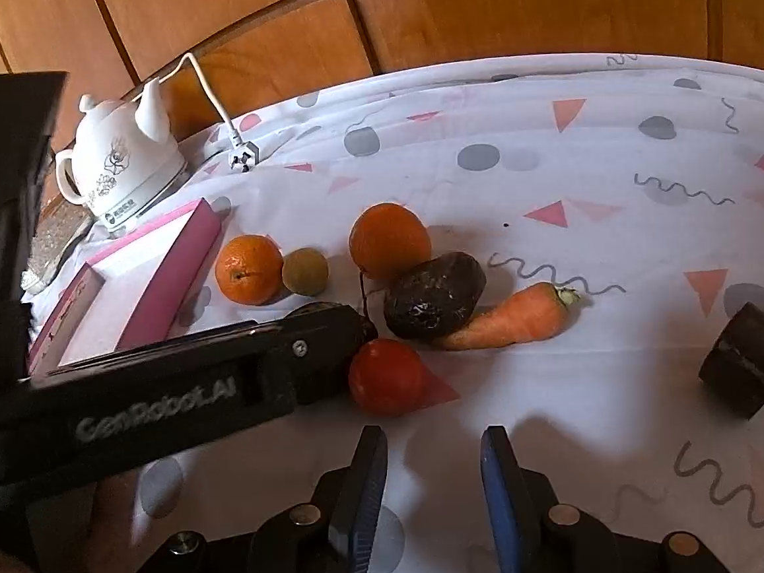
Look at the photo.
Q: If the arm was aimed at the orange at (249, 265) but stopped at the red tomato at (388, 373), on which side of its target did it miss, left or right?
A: right
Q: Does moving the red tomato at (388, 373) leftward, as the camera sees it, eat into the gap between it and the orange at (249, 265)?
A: yes
